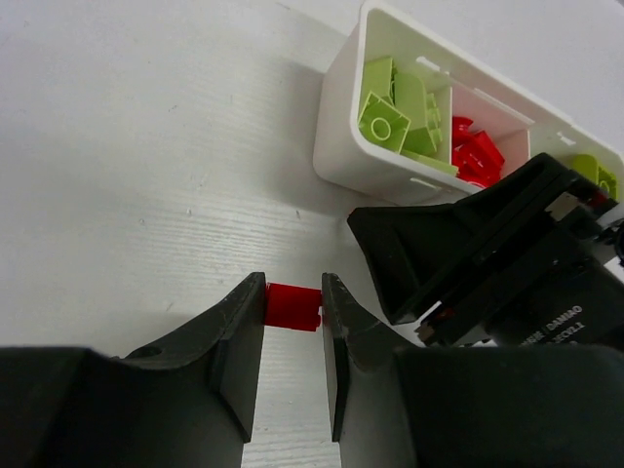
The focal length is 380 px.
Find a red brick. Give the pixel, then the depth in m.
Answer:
(292,305), 0.139 m

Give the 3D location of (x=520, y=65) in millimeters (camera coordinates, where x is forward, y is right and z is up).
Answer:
(395, 215, 181)

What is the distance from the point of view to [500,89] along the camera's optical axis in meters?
0.265

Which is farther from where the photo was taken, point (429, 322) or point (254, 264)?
point (254, 264)

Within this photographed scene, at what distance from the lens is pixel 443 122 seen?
260mm

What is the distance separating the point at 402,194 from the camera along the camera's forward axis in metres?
0.246

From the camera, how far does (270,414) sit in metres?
0.206

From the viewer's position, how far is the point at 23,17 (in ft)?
0.605

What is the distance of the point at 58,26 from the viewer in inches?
7.51

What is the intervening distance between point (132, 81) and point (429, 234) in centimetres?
17.7

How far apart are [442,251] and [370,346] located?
0.120 m

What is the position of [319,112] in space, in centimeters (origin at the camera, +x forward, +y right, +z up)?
(25.5, 0.3, 8.5)

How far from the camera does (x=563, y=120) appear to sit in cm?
29.1

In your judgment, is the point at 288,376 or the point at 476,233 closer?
the point at 476,233

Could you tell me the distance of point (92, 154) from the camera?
18.7cm

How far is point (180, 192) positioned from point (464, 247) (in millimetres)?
145

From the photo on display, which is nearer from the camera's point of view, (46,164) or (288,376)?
(46,164)

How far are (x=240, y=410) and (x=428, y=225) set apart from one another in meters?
0.136

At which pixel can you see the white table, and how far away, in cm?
(136,156), 19.7 cm
